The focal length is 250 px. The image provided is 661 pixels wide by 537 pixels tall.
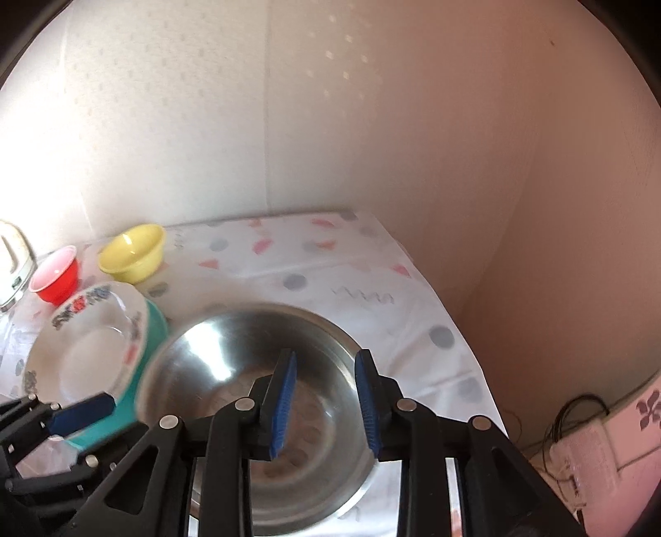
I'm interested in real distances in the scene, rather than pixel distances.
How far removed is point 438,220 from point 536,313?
436 mm

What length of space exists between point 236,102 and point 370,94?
223mm

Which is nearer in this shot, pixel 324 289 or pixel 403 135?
pixel 324 289

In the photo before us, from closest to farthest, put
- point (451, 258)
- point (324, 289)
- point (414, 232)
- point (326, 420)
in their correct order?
1. point (326, 420)
2. point (324, 289)
3. point (414, 232)
4. point (451, 258)

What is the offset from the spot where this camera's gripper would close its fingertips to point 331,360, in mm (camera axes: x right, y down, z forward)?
(3, 20, 49)

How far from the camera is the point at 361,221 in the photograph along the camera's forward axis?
0.409 metres

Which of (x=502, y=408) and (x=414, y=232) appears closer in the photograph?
(x=414, y=232)

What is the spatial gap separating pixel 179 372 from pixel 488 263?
0.898 metres

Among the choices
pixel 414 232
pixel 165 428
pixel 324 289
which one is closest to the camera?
pixel 165 428

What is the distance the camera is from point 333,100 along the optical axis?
13.18 inches

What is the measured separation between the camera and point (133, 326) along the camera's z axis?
179mm

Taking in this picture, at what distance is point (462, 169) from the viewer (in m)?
0.474

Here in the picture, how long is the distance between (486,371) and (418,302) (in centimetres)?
79.3

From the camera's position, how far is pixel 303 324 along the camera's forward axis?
183 mm

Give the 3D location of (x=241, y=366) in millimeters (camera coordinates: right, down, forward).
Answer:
(-70, 69, 192)

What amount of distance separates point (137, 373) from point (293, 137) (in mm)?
394

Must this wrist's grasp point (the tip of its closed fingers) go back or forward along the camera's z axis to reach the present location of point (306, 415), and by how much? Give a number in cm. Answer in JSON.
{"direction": "forward", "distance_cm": 5.0}

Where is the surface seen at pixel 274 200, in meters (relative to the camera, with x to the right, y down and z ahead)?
(-0.094, -0.152, 0.436)

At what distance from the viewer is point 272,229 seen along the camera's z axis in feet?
1.225

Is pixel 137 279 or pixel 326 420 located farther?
pixel 137 279

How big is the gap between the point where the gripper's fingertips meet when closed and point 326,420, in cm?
8.7

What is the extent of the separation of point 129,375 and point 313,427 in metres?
0.149

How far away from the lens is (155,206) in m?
0.366

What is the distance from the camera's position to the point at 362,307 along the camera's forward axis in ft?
0.862

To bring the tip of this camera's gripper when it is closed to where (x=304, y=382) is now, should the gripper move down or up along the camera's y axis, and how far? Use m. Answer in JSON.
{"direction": "down", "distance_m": 0.045}

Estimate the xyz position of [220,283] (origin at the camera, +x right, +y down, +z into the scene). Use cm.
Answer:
(-12.5, 0.1, 28.2)

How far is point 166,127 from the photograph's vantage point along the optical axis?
0.935 feet
